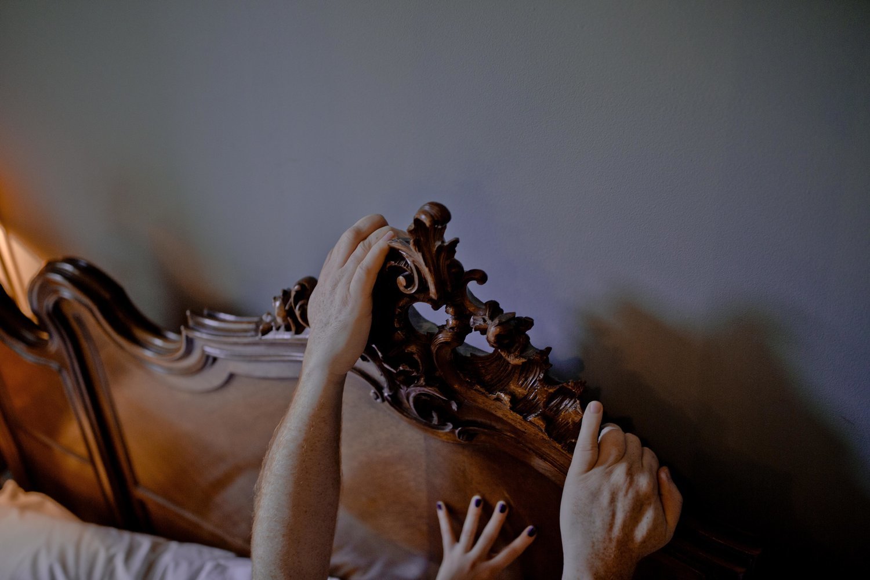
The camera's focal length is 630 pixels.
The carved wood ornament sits 30.4 inches from the camera.
